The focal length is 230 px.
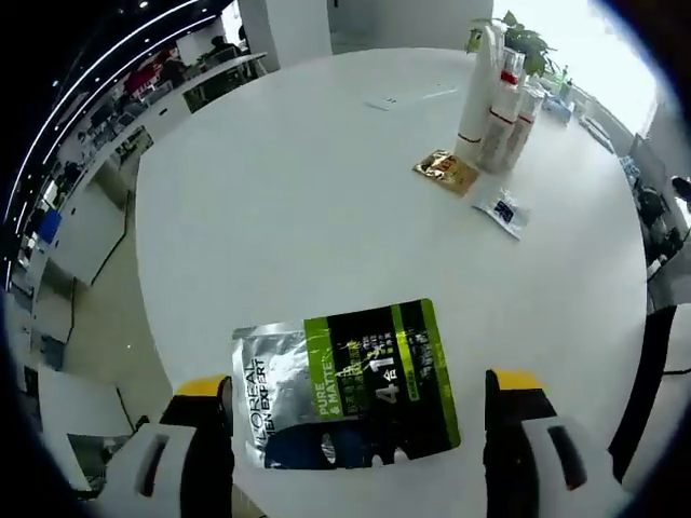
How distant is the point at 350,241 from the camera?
19.8cm

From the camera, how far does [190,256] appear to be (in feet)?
0.68

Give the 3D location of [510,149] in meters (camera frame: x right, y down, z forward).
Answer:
(0.193, -0.156, 0.206)

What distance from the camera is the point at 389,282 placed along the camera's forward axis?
18.0 centimetres

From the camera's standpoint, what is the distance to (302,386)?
0.490 ft

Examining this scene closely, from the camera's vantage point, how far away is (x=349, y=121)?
0.29 meters

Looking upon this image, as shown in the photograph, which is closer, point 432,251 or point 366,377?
point 366,377

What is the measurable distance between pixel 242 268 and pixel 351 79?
0.51 metres

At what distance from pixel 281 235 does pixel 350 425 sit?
17.3 centimetres

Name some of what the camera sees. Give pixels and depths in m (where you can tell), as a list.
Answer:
- tall white tube (478, 80)
- gold sachet (445, 169): 0.230 m
- potted plant (524, 40)
- small clear sachet (503, 210)

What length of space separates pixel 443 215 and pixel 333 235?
0.352 ft

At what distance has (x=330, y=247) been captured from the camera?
19.6 centimetres

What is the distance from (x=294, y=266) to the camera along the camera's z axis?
192 millimetres

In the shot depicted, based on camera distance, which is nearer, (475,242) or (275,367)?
(275,367)

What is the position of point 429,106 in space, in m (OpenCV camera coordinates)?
(0.132, -0.302, 0.314)

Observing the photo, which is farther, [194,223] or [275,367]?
[194,223]

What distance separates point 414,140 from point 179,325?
353 mm

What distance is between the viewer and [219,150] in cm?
29.4
